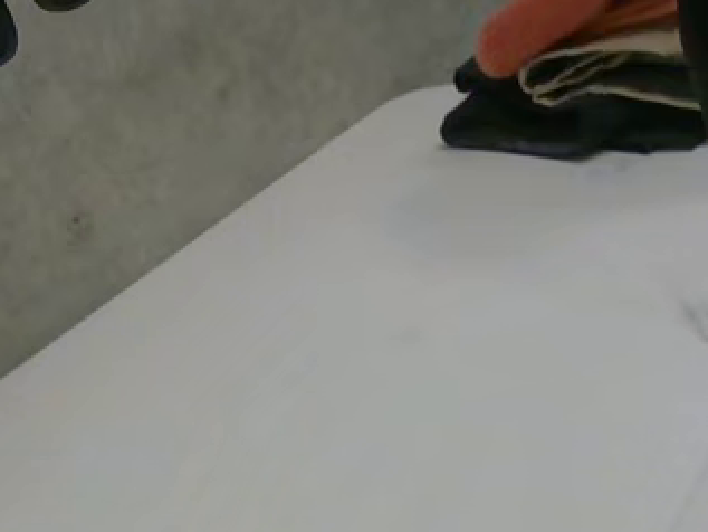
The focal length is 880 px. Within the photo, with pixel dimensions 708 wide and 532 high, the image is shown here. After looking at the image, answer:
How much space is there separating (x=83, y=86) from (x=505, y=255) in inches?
15.84

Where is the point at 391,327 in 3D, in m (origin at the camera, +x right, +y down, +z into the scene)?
(0.022, 0.037, 0.534)

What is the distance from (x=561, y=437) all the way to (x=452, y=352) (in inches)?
4.05

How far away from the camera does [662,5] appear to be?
0.594 m

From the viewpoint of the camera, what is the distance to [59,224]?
0.732m

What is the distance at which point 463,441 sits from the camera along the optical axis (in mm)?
417

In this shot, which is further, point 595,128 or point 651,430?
point 595,128

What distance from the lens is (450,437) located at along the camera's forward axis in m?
0.421

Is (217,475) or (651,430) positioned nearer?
(651,430)

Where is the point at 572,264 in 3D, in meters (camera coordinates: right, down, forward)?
(0.129, -0.001, 0.526)

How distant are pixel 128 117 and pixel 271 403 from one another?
378 millimetres

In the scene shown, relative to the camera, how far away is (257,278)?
683 millimetres

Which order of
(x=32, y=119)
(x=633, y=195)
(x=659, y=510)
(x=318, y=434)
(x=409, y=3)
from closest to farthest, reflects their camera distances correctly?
(x=659, y=510) < (x=318, y=434) < (x=633, y=195) < (x=32, y=119) < (x=409, y=3)

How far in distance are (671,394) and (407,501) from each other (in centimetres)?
12.7

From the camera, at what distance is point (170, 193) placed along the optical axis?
81.2 centimetres

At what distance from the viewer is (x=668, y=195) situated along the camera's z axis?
1.844 feet

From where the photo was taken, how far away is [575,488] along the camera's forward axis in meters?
0.365

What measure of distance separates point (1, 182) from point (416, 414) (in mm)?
425

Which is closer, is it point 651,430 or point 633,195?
point 651,430

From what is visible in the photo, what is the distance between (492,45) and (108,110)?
33.5 centimetres

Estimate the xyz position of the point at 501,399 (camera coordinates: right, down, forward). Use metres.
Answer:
(0.072, 0.065, 0.435)

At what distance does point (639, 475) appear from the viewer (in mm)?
360

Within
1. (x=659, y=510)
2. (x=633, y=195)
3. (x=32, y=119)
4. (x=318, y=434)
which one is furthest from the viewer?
(x=32, y=119)
